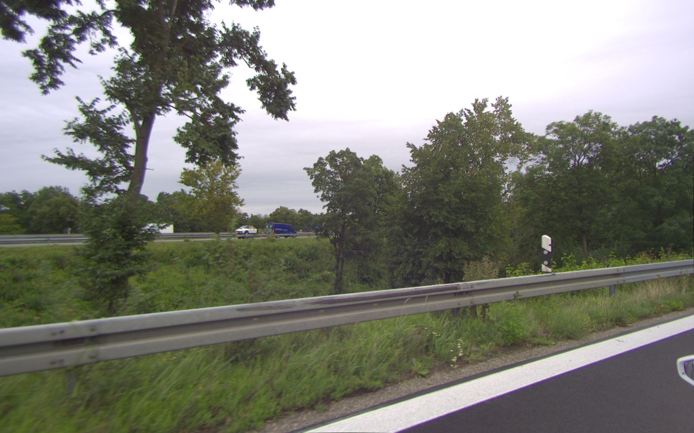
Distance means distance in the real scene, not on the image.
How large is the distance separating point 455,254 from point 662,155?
28.3 meters

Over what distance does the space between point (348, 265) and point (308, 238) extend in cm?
959

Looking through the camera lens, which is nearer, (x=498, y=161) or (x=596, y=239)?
(x=498, y=161)

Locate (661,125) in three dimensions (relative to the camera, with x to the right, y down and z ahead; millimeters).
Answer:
(27305, -7917, 31197)

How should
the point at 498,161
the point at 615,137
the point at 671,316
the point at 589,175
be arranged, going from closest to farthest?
the point at 671,316 < the point at 498,161 < the point at 589,175 < the point at 615,137

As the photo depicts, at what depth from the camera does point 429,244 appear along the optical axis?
20.5 metres

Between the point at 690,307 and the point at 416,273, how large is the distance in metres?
14.7

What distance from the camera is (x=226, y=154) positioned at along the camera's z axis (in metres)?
9.48

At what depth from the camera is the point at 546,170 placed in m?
31.3

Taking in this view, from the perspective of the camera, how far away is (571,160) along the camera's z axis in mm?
31894

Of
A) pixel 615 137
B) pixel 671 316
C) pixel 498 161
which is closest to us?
pixel 671 316

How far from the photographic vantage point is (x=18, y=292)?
76.2ft

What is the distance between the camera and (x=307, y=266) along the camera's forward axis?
42813 millimetres

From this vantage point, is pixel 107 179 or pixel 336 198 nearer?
pixel 107 179

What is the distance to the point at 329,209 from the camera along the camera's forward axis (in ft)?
109

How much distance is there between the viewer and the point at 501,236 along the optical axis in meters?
19.5

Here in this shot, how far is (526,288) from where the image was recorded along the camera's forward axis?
5342 millimetres

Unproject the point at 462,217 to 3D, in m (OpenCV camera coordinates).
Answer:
(6.05, -0.08, 19.15)

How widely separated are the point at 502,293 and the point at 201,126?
7208mm

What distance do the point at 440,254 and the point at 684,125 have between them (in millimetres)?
30643

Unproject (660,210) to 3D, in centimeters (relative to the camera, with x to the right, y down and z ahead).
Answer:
(2832, -74, 3239)

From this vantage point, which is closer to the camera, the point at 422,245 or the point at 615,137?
the point at 422,245

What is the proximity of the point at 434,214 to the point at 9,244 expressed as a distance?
3265 centimetres
